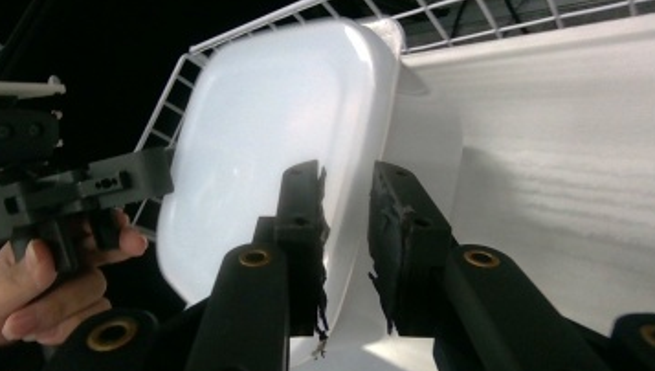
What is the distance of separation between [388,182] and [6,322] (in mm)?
239

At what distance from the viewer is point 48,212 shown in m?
0.19

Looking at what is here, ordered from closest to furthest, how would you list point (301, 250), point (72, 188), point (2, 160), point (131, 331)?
point (131, 331) → point (301, 250) → point (72, 188) → point (2, 160)

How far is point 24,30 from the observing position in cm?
66.1

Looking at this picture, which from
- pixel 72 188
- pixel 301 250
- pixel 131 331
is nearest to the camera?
pixel 131 331

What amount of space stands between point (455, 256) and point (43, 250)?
0.22 metres

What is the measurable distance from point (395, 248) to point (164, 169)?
152 mm

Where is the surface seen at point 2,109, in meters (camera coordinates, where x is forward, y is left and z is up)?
(0.222, 0.191, 0.045)

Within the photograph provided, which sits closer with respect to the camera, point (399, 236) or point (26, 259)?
point (399, 236)

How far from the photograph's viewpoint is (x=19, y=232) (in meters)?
0.20

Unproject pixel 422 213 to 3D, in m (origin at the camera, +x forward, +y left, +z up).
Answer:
(0.078, -0.018, -0.005)

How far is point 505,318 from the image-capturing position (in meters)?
0.06

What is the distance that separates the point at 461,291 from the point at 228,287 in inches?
1.43

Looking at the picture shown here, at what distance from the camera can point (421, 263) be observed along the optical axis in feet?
0.25

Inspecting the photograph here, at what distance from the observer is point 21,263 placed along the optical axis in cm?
21.0

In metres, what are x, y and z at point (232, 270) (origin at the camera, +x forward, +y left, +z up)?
(0.065, 0.016, -0.014)

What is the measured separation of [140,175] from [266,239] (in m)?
0.13

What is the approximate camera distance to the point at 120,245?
236 mm

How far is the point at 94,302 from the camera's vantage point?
248mm

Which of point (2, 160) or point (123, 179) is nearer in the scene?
point (123, 179)

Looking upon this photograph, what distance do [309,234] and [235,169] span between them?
0.371ft

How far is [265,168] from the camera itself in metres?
0.17
